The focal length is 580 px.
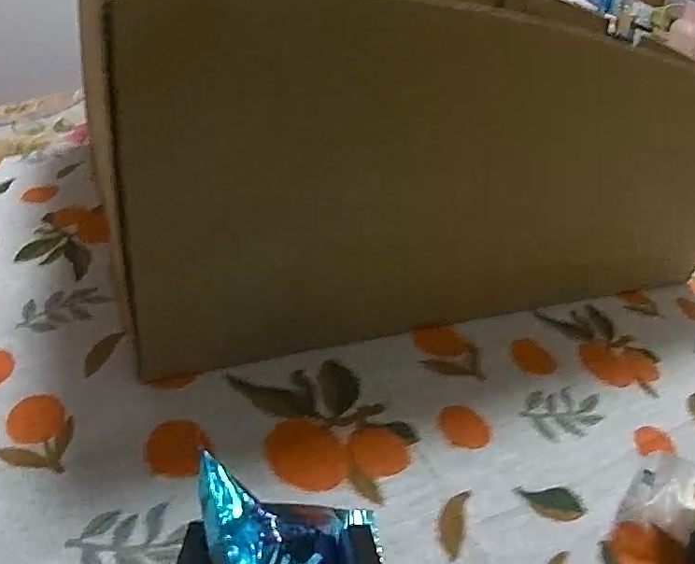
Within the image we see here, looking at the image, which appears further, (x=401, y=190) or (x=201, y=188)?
(x=401, y=190)

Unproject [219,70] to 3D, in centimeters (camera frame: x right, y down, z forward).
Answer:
(-2.8, -5.1, 12.7)

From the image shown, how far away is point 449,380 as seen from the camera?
203 millimetres

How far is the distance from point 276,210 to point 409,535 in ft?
0.323

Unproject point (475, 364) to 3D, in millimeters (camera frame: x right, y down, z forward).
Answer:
(48, 30, 213)

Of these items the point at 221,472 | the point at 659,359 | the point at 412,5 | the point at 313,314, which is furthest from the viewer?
the point at 659,359

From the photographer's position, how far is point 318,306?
0.625ft

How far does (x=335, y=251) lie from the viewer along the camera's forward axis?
0.179 m

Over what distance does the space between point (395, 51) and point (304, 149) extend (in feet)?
0.118

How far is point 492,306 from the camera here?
0.235 metres

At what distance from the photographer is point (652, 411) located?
209 millimetres

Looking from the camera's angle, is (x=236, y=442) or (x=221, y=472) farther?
(x=236, y=442)

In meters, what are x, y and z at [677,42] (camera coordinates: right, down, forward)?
(1.030, -0.792, 1.470)

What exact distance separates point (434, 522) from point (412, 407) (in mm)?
45

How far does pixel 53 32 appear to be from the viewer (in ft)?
5.457

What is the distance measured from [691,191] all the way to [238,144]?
0.222 m

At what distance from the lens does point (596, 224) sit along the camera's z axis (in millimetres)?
228

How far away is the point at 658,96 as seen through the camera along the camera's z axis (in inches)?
7.55

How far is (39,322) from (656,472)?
226 mm

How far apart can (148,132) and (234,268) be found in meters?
0.051

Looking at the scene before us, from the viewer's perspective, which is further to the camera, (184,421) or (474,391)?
(474,391)

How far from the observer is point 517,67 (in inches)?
6.28

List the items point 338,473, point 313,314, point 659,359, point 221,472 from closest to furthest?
point 221,472, point 338,473, point 313,314, point 659,359
